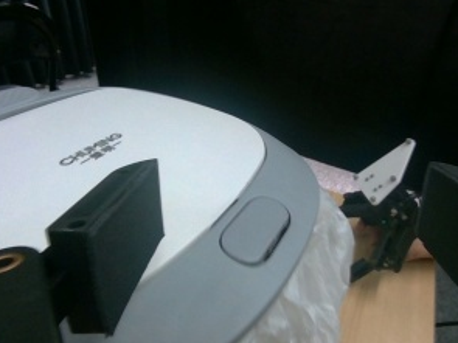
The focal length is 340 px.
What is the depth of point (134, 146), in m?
0.186
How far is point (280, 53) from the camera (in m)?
1.187
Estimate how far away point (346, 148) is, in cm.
124.9
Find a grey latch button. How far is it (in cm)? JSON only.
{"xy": [256, 230], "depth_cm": 15.0}
